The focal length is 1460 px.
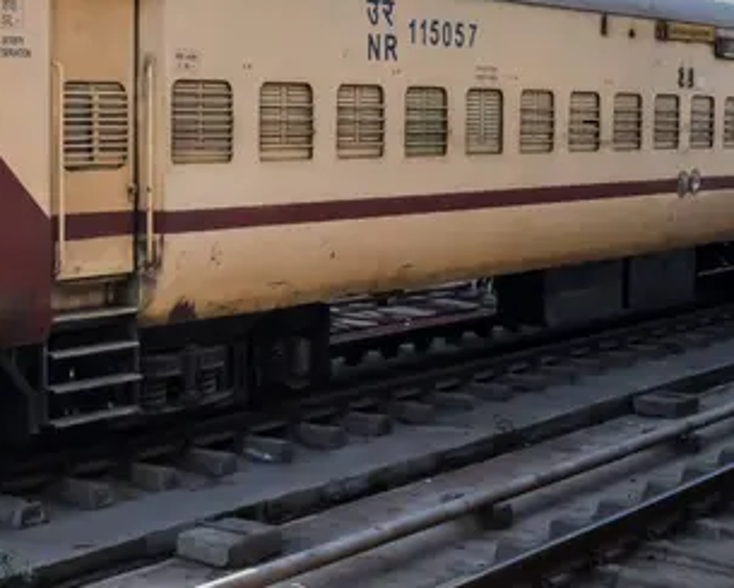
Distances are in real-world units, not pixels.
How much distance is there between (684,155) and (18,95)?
29.3 feet

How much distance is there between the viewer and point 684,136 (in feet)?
50.7

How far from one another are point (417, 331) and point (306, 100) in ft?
15.8

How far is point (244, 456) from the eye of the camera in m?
10.2

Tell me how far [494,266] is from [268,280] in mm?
3079

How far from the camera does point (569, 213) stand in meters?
13.6

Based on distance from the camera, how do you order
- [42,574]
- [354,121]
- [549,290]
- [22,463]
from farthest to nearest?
1. [549,290]
2. [354,121]
3. [22,463]
4. [42,574]

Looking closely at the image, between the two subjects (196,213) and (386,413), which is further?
(386,413)

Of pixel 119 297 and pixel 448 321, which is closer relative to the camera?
pixel 119 297

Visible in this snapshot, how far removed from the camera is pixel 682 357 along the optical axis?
49.5 ft

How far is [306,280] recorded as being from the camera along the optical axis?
10.7 m

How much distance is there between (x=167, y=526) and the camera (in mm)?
8374

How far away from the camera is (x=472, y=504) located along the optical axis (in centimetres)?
801

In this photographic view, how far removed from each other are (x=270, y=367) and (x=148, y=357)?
1.59m

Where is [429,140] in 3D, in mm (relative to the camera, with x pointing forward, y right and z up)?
(11625, 491, 1208)

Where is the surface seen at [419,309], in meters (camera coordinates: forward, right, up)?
(17.73, 0.63, -0.19)

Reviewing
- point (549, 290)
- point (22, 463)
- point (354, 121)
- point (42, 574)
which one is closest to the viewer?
point (42, 574)

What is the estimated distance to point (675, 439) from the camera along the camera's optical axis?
34.1ft

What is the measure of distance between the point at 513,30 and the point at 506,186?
4.34 ft

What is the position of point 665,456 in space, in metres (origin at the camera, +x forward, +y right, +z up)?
(10.49, 2.09, -1.14)

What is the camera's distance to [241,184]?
32.5 ft

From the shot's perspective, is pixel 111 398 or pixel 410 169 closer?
pixel 111 398

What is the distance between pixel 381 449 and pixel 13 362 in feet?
9.70
